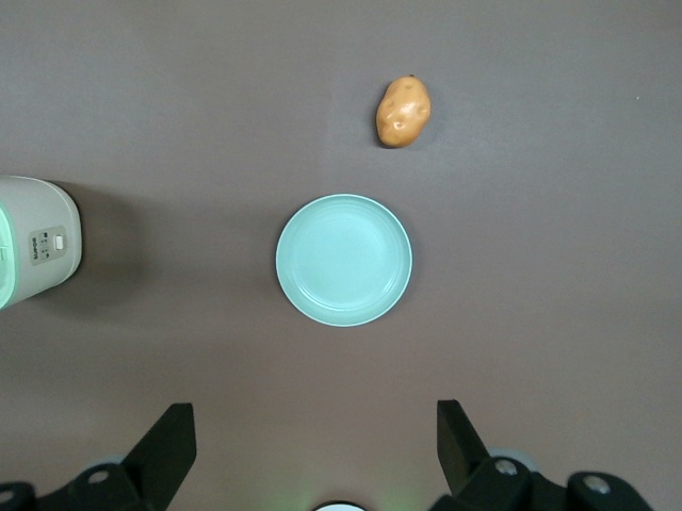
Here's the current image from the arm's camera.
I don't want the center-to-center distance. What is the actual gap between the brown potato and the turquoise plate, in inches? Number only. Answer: 3
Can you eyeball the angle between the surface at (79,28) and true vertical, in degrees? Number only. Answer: 90
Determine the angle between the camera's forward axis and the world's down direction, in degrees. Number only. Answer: 12
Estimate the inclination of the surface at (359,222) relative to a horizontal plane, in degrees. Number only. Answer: 2
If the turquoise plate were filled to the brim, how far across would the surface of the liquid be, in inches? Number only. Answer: 7
